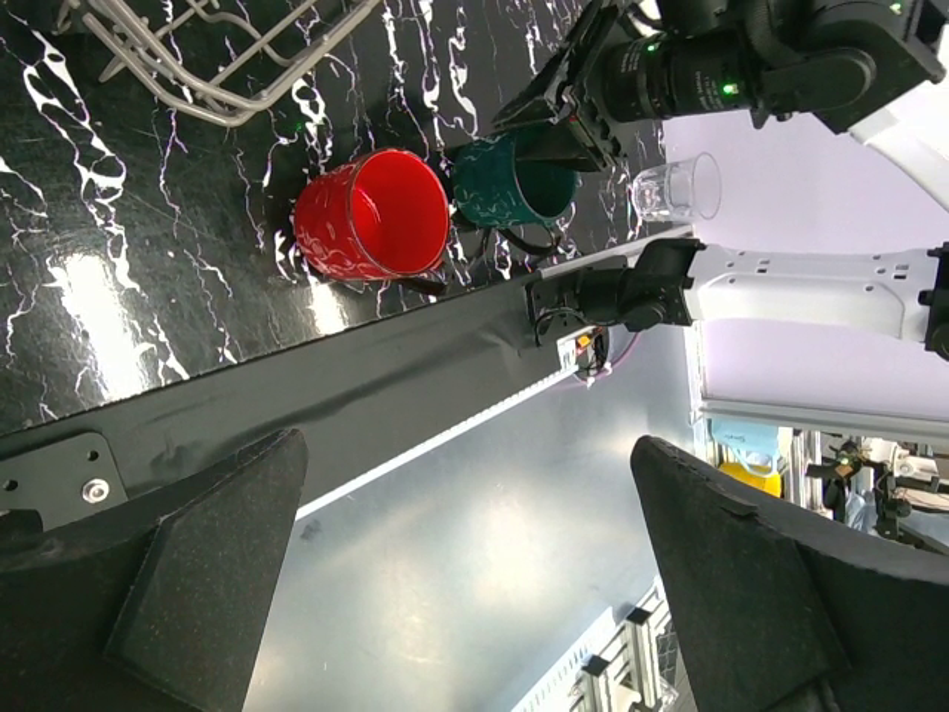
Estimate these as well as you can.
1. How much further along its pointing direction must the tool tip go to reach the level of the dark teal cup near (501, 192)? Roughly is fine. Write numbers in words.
thirty-six centimetres
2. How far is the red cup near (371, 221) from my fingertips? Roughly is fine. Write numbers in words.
thirty-six centimetres
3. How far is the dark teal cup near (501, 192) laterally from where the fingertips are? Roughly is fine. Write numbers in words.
right: two centimetres
